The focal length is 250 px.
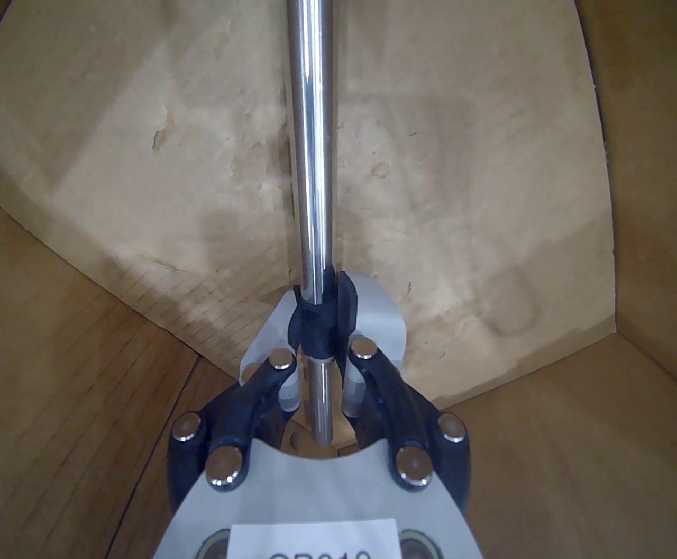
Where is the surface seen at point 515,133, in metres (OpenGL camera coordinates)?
(0.079, 0.061, -0.104)

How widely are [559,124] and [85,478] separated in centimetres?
23.8

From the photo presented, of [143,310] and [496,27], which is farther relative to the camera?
[143,310]

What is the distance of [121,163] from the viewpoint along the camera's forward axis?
0.348 feet

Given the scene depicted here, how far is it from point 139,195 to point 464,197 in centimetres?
14.8

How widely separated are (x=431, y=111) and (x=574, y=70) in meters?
0.063

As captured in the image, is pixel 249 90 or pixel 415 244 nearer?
pixel 249 90

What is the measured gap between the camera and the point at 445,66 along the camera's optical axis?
90mm

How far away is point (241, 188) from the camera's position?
11.4cm

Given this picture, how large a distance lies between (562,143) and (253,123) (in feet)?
0.444

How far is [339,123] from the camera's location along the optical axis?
0.094 metres

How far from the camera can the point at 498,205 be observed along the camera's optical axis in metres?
0.120

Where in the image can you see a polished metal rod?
[312,159]

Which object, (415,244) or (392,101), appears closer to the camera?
(392,101)

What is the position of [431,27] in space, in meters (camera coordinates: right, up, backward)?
(0.036, 0.088, -0.084)

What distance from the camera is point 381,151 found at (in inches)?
4.11

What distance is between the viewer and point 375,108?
0.096 meters

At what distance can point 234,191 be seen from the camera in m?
0.115
